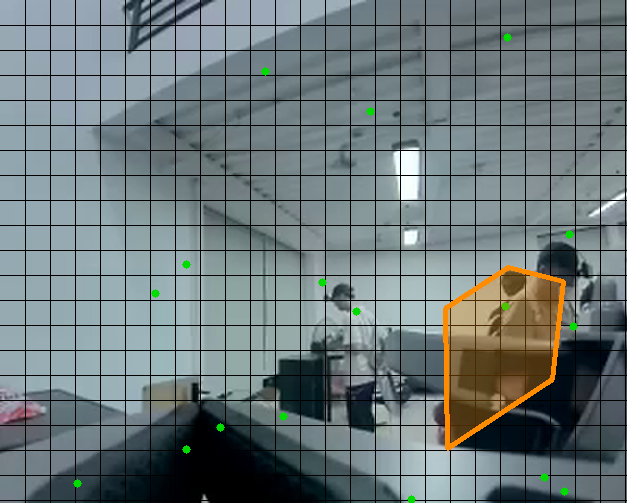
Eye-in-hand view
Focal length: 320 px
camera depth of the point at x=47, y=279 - 125 centimetres
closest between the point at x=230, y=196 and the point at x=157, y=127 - the point at x=157, y=127
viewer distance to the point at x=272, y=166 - 306 centimetres
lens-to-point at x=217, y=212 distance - 325 centimetres
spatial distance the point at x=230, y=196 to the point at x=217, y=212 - 29 centimetres
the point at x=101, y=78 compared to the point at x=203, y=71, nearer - the point at x=203, y=71
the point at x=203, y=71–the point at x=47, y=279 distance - 135 centimetres
